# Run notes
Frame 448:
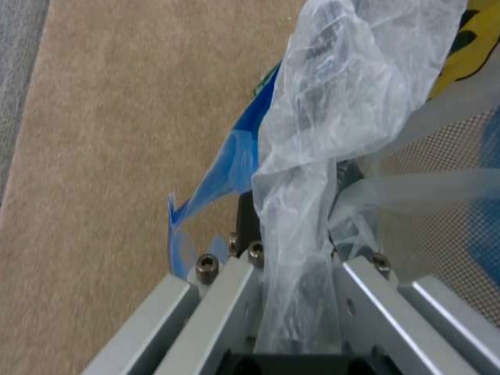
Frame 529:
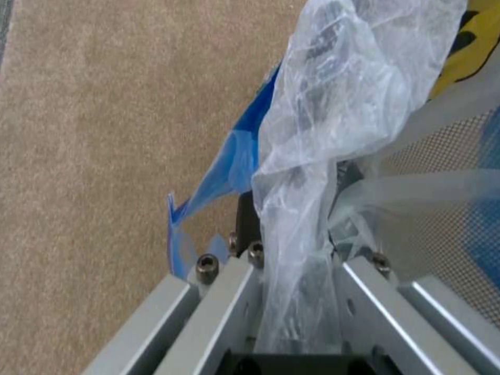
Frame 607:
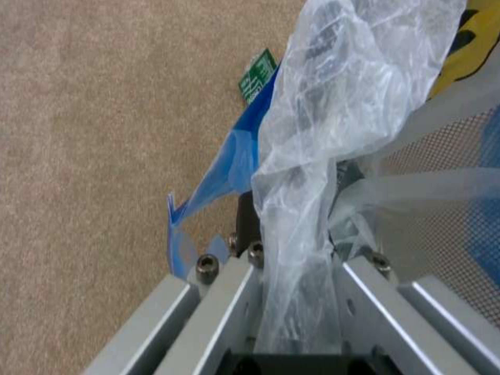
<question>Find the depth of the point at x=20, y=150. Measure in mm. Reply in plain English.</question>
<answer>Maybe 352 mm.</answer>
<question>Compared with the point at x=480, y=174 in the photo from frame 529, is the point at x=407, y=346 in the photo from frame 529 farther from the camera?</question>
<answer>No.</answer>
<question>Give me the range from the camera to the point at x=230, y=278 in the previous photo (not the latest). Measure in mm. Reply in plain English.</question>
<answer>The camera is 86 mm from the point at x=230, y=278 in the previous photo (not the latest).</answer>
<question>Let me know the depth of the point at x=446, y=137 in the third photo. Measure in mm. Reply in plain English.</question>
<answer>I'd estimate 194 mm.</answer>
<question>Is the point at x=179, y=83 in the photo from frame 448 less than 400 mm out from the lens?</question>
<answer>No.</answer>
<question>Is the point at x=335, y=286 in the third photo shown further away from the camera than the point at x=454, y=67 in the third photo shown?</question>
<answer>No.</answer>
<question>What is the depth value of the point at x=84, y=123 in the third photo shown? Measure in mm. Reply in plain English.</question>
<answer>About 377 mm from the camera.</answer>
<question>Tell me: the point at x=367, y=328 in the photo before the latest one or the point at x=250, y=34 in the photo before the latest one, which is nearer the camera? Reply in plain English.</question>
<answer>Looks like the point at x=367, y=328 in the photo before the latest one.</answer>
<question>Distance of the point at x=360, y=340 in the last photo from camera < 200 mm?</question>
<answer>Yes.</answer>
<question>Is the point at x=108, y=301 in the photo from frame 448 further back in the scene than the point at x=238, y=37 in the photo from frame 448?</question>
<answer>No.</answer>
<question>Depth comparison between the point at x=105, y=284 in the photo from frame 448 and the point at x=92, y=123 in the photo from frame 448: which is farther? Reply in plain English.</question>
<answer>I think the point at x=92, y=123 in the photo from frame 448.</answer>
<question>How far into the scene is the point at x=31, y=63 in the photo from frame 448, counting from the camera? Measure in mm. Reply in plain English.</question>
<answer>Looks like 458 mm.</answer>
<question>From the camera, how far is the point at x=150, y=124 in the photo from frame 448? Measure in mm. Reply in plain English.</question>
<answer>Maybe 449 mm.</answer>
